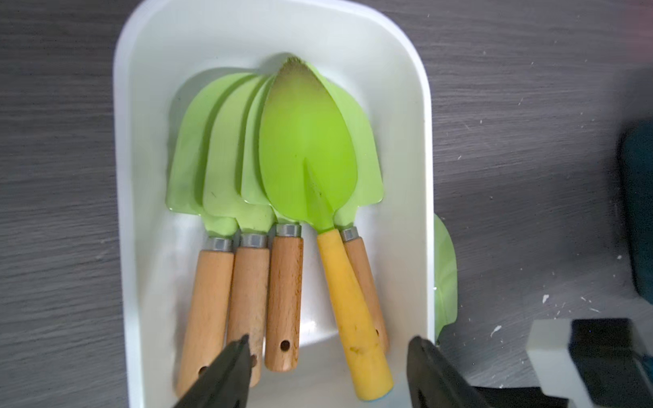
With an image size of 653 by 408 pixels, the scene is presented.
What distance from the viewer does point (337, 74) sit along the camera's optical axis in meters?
0.191

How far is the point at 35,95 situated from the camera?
5.82 inches

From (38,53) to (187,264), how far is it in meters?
0.137

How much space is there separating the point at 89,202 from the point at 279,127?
119 mm

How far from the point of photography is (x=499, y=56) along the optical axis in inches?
10.43

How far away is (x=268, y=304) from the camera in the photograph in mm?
172

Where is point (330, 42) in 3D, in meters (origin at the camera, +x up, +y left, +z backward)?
(0.091, -0.002, -0.163)

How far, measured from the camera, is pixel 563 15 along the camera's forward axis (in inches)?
11.58

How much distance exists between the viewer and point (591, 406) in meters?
0.135

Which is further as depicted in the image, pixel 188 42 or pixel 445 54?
pixel 445 54

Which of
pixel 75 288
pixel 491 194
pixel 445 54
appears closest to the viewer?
pixel 75 288

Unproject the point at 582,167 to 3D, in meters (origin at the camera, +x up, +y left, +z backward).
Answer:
(0.039, -0.289, -0.308)

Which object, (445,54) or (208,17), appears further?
(445,54)

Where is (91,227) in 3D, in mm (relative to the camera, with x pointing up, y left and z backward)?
(-13, 140, -158)

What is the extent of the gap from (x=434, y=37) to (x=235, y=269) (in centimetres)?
24.3

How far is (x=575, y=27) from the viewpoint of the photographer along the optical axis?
11.85 inches

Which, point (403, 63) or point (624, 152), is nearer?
point (403, 63)

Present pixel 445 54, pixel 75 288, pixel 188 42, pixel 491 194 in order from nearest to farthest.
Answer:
1. pixel 188 42
2. pixel 75 288
3. pixel 445 54
4. pixel 491 194

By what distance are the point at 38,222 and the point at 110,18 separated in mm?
118

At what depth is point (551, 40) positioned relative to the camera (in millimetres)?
288

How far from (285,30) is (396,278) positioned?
160 millimetres

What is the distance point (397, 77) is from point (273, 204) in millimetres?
106

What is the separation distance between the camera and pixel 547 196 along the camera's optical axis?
0.290 m
